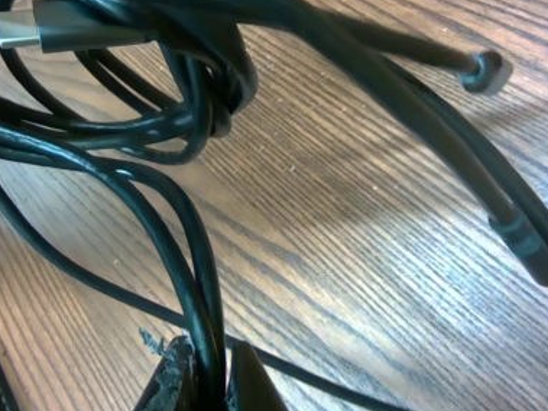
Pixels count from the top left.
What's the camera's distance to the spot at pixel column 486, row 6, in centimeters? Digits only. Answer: 20.9
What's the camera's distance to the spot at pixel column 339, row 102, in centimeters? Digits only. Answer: 23.3
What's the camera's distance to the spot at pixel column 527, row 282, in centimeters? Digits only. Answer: 18.4
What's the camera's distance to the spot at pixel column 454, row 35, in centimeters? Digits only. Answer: 21.3
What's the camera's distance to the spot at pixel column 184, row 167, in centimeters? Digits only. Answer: 27.1
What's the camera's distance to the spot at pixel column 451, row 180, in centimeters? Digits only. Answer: 20.3
